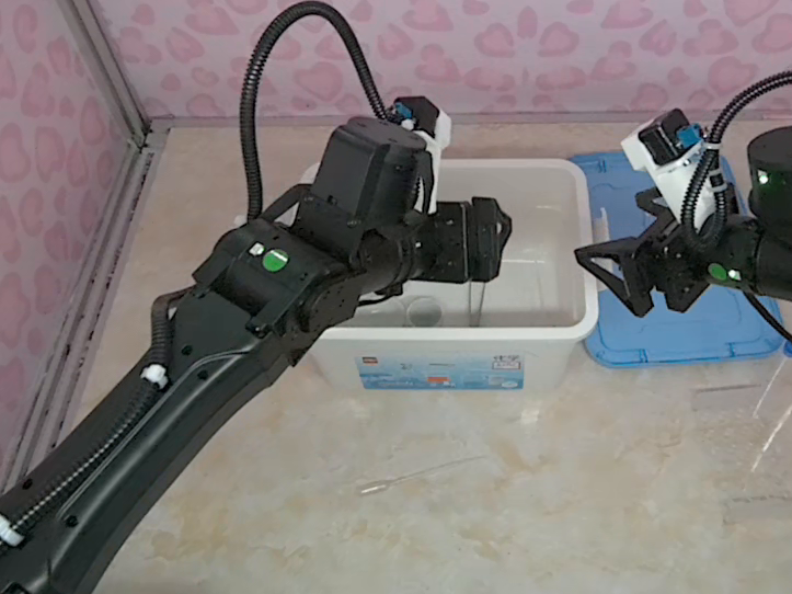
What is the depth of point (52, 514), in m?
0.413
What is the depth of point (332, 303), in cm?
51.0
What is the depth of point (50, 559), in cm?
40.3
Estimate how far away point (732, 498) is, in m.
0.865
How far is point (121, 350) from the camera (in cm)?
100.4
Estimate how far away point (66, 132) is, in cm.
109.2
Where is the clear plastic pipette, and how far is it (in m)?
(371, 488), 0.880 m
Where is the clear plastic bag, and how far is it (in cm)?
(745, 499), 84.3 cm
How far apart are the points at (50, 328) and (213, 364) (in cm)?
72.6
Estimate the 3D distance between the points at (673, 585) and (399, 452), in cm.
31.6
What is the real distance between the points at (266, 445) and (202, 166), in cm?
45.3
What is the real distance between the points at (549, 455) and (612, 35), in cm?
57.7
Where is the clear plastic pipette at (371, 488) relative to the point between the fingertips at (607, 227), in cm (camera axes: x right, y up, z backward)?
-22.9, -28.7, -15.8
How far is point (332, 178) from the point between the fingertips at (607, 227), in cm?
28.1
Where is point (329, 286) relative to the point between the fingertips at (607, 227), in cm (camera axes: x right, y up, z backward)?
-20.3, -2.6, 21.9
